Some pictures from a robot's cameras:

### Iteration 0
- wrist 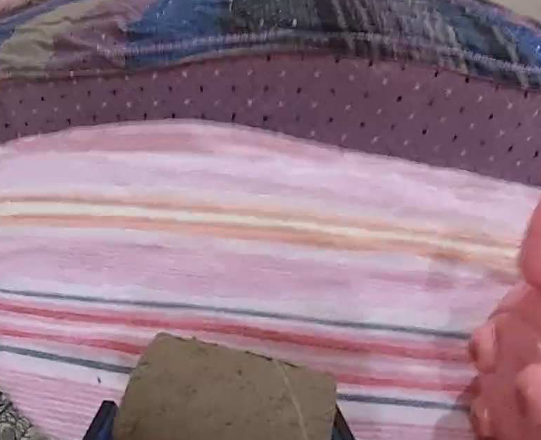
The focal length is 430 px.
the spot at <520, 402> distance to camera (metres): 0.095
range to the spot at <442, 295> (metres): 0.167

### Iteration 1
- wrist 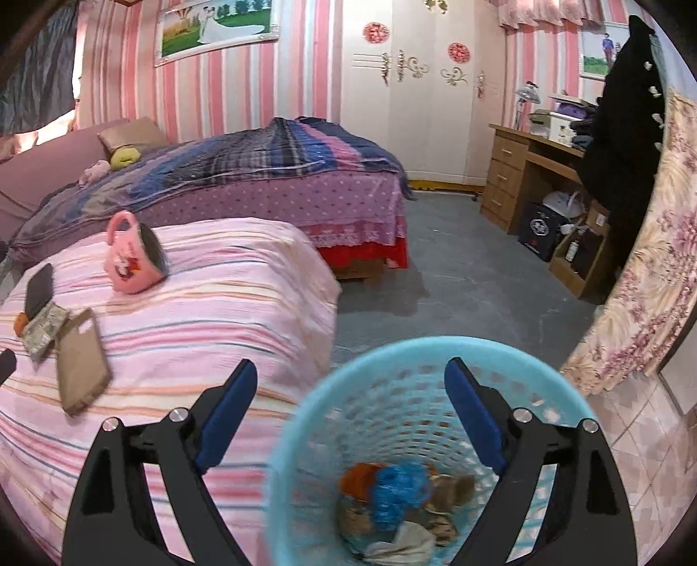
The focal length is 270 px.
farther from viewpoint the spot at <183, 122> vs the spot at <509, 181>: spot at <183, 122>
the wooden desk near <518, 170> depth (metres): 1.389
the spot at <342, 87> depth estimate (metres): 1.657
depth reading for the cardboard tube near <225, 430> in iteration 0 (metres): 0.092

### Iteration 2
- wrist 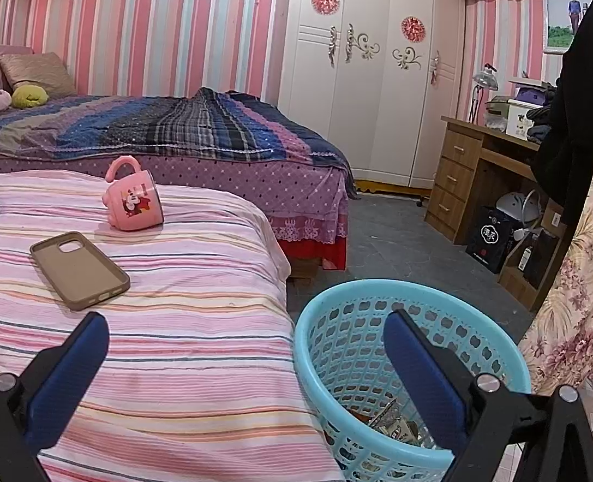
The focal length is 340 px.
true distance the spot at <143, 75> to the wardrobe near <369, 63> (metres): 1.890
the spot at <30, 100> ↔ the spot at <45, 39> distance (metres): 1.307
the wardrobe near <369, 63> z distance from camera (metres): 2.238
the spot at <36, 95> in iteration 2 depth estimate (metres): 1.457
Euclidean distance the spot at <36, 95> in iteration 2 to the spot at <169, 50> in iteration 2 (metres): 1.296
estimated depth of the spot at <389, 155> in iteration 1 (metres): 0.859
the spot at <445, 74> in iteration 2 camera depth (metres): 2.388
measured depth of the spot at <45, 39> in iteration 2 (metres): 1.982
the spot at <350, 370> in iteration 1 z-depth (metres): 0.183
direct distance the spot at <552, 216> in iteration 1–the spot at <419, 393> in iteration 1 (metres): 1.645
